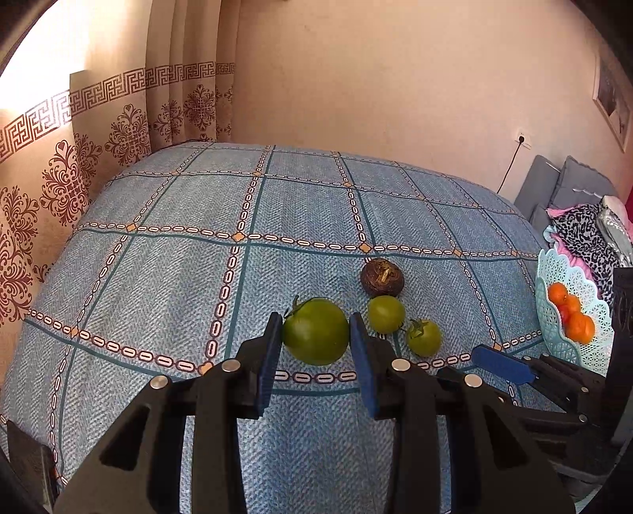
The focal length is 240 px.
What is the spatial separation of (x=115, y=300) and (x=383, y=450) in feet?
0.74

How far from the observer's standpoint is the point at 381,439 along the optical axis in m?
0.12

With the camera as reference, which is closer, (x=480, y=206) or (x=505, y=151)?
(x=480, y=206)

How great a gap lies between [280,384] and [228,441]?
0.323ft

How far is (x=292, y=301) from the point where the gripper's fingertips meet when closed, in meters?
0.06

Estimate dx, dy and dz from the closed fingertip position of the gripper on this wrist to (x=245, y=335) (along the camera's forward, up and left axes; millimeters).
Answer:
(28, -17, 47)

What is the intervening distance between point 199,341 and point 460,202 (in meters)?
0.44

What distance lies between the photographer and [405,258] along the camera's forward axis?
243 millimetres

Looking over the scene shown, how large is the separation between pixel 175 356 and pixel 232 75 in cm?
101.6

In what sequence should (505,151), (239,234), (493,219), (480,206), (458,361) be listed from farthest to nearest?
(505,151) → (480,206) → (493,219) → (239,234) → (458,361)

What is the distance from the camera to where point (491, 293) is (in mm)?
226

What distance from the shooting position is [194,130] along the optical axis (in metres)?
0.59

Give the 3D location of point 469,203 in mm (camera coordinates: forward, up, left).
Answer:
(374, 104, -286)

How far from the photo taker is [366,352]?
86 millimetres

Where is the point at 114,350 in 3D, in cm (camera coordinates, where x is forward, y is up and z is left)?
(12.2, -6.5, 14.4)

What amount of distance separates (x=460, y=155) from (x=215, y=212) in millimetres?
1252

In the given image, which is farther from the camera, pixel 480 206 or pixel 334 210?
pixel 480 206

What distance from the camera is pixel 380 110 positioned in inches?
35.17

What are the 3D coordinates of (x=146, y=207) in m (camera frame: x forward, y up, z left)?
(0.235, 0.062, 0.198)

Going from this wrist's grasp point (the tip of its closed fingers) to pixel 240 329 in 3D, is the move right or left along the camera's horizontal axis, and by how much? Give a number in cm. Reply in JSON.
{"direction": "left", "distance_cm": 5.1}

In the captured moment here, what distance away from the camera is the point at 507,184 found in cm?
108.4

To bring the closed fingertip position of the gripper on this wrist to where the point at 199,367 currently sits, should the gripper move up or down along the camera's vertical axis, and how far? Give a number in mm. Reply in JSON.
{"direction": "down", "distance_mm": 36}

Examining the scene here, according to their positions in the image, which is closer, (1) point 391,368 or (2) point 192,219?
(1) point 391,368

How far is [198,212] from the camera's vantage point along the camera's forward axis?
0.24 metres

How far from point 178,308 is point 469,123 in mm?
1336

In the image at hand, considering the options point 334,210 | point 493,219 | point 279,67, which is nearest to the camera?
point 334,210

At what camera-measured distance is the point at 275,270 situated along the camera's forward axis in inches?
8.04
